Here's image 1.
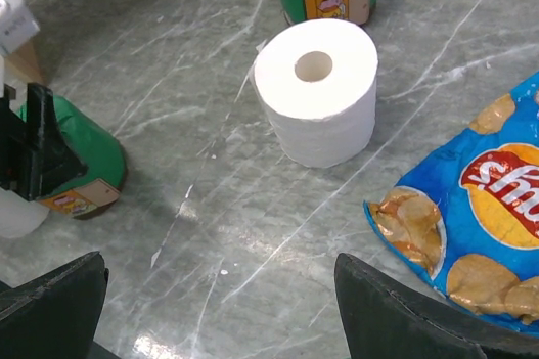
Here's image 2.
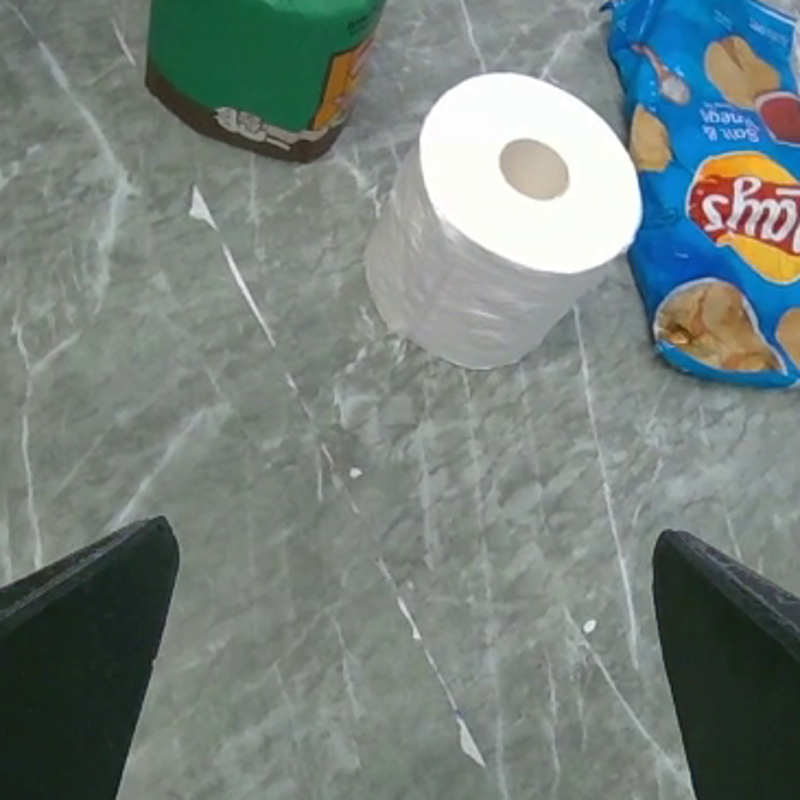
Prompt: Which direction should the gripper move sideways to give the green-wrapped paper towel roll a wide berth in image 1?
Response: right

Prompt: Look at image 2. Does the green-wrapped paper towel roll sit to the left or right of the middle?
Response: left

